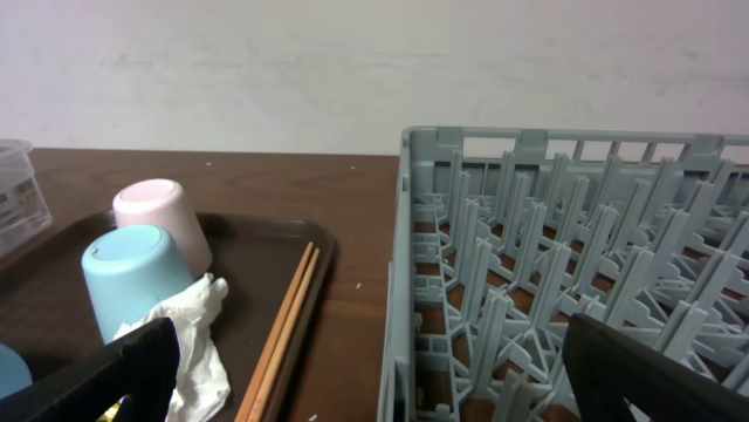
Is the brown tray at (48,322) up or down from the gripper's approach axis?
Move the gripper down.
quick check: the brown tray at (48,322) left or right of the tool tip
Should be left.
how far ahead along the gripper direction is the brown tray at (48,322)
Approx. 17 centimeters.
